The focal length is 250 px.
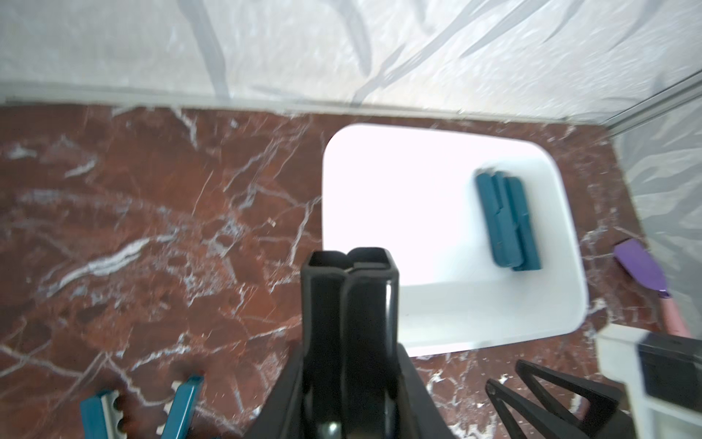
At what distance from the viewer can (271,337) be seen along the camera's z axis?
0.29m

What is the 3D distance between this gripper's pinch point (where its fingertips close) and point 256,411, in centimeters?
25.5

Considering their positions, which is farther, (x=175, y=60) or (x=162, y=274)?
(x=175, y=60)

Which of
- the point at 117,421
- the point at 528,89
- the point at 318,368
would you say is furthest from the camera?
the point at 528,89

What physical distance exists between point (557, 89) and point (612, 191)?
0.24 metres

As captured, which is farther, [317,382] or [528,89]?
[528,89]

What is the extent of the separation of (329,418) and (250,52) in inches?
14.30

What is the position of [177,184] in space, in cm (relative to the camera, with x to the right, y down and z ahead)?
(-21.5, -4.0, 30.7)

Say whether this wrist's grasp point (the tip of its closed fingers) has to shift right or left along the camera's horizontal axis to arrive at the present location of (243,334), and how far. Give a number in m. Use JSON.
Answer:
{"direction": "left", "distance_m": 0.124}

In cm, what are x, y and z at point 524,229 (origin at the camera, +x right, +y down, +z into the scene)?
(26.8, 1.6, 37.6)

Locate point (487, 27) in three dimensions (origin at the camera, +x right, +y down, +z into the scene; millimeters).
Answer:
(178, -229, 316)

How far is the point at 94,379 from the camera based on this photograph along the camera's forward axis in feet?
0.81

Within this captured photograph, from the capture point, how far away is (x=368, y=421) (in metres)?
0.07

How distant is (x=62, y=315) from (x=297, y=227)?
0.25m

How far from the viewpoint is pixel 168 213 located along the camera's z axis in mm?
297

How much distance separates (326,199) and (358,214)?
86 millimetres

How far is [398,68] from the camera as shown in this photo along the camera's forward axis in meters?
0.36

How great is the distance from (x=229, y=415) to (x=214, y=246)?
175mm

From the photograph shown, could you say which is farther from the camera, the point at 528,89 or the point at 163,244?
the point at 528,89

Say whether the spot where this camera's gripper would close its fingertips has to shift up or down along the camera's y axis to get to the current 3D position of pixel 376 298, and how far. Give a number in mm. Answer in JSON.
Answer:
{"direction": "up", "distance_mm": 29}

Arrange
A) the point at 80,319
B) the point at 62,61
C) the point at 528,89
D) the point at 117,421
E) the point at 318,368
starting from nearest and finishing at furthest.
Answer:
the point at 318,368, the point at 117,421, the point at 80,319, the point at 62,61, the point at 528,89

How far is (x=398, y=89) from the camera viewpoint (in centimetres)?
39.9

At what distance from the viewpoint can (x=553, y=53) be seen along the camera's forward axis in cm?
36.8

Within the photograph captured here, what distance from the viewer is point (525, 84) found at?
0.42 m

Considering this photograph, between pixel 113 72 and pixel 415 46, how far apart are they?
1.282ft

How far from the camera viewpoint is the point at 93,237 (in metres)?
0.27

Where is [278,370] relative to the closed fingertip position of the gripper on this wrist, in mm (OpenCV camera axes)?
(-83, 116, 192)
